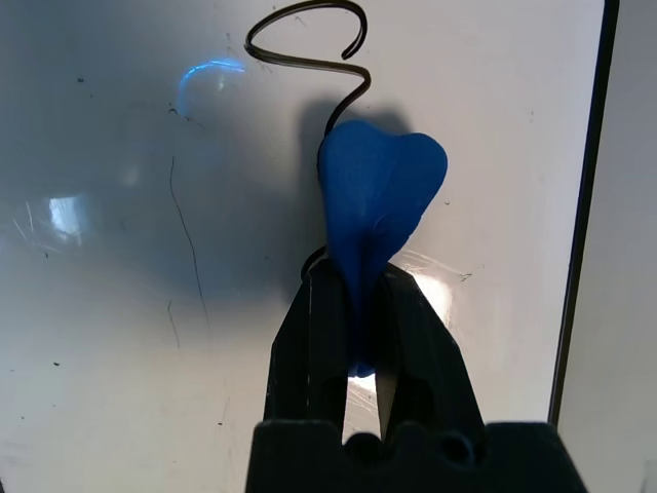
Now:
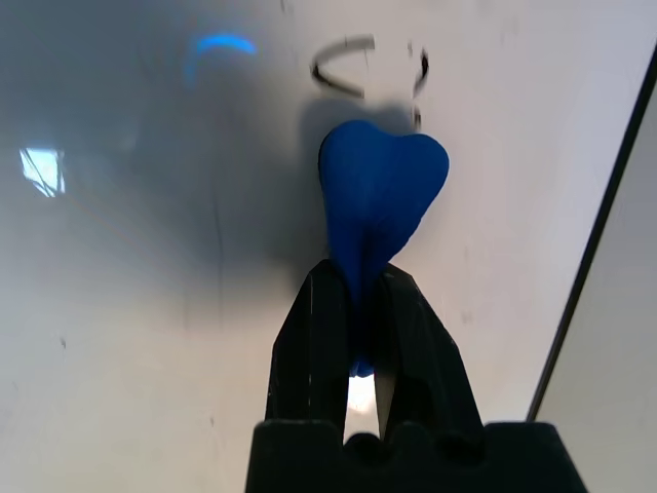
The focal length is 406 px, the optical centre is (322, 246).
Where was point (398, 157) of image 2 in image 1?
moved
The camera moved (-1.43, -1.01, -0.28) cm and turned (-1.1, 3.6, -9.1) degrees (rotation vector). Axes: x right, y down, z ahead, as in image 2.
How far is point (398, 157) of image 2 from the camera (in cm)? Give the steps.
In image 1: it moved, so can't triangulate
Depth by eye ≈ 10.6 cm
